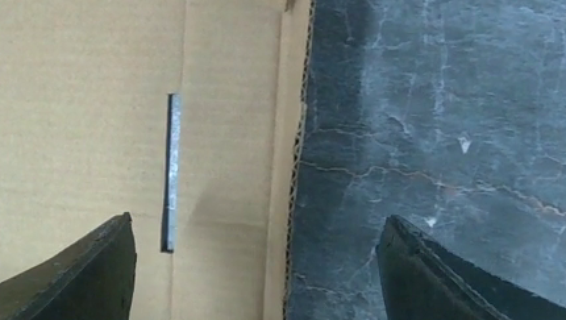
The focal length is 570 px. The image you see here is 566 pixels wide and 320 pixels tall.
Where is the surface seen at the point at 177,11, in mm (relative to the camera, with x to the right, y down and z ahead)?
(-33, -46, 173)

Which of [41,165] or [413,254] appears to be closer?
[413,254]

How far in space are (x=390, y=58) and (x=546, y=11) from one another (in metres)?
0.043

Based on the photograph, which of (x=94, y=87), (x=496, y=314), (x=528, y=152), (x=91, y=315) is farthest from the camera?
(x=94, y=87)

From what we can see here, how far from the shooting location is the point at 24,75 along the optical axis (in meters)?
0.184

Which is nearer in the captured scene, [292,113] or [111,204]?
[292,113]

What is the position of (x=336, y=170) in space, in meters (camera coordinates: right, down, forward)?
(0.016, 0.003, 0.169)

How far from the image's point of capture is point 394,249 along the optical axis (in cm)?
13.2

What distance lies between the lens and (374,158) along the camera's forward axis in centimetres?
16.7

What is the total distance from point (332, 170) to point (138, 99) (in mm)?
64

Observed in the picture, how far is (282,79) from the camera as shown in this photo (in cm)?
16.8

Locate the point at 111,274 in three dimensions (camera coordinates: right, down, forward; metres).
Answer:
(-0.037, 0.025, 0.122)

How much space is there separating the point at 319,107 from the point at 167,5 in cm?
5.6

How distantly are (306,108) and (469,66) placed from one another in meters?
0.047

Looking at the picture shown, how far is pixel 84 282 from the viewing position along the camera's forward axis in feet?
0.341

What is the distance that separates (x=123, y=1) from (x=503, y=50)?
113 millimetres

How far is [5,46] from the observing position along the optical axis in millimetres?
184

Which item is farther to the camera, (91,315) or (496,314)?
(91,315)

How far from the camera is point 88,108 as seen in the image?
0.592ft

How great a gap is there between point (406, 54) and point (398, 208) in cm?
4.4

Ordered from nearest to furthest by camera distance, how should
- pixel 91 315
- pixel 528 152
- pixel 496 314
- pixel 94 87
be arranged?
pixel 496 314 → pixel 91 315 → pixel 528 152 → pixel 94 87

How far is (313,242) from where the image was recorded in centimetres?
17.2

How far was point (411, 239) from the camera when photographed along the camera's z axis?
4.90 inches
